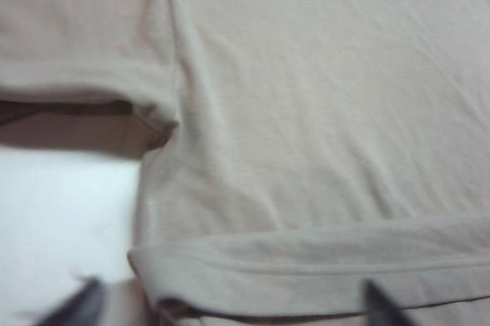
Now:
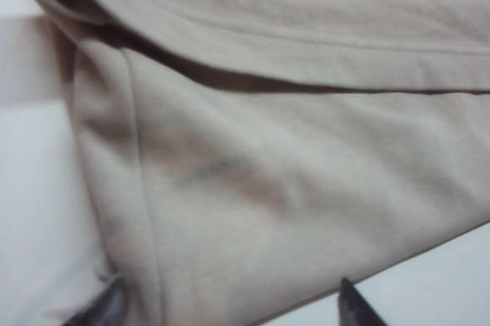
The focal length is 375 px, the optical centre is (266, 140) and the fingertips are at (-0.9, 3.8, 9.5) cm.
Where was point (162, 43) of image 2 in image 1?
[226, 311]
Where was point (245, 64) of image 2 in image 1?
[283, 306]
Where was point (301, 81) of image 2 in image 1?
[327, 313]
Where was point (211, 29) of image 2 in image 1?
[258, 274]
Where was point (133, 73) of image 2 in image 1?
out of view
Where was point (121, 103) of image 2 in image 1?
out of view
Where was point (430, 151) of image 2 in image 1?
out of view
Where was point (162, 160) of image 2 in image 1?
out of view
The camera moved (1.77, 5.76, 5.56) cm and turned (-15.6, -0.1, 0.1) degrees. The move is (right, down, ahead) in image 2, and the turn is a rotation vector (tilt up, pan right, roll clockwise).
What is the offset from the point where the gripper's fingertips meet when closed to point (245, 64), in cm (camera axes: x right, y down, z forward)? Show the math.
In image 1: (283, 306)
Lens distortion: small
Without the rotation = (283, 306) rotated by (15.6, 0.1, -0.1) degrees = (283, 195)
Disparity in y = 195 - 64 = 131 px
Pixels from centre = 195 - 140 = 55 px
Depth = (focal length · move down - pixels from centre · move ahead) / disparity = (375 · 5.76 - 55 · 5.56) / 131 = (2160 - 305.8) / 131 = 1854.2 / 131 = 14.2 cm
Right of the camera = (x - centre x) · depth / focal length = (245 - 266) · 14.2 / 375 = -0.8 cm
Down from the camera = (y - centre y) · depth / focal length = (64 - 140) · 14.2 / 375 = -2.9 cm
Offset = (right, down, depth) - fingertips = (-0.8, -2.9, 14.2) - (-0.9, 3.8, 9.5) = (0.1, -6.7, 4.7) cm
Is that point where the fingertips would close? no
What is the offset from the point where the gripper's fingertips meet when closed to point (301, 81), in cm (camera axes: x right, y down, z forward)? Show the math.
In image 1: (327, 313)
Lens distortion: small
Without the rotation = (327, 313) rotated by (15.6, 0.1, -0.1) degrees = (323, 200)
Disparity in y = 200 - 81 = 119 px
Pixels from centre = 200 - 140 = 60 px
Depth = (focal length · move down - pixels from centre · move ahead) / disparity = (375 · 5.76 - 60 · 5.56) / 119 = (2160 - 333.6) / 119 = 1826.4 / 119 = 15.3 cm
Right of the camera = (x - centre x) · depth / focal length = (301 - 266) · 15.3 / 375 = 1.4 cm
Down from the camera = (y - centre y) · depth / focal length = (81 - 140) · 15.3 / 375 = -2.4 cm
Offset = (right, down, depth) - fingertips = (1.4, -2.4, 15.3) - (-0.9, 3.8, 9.5) = (2.3, -6.2, 5.8) cm
Is that point where the fingertips would close? no
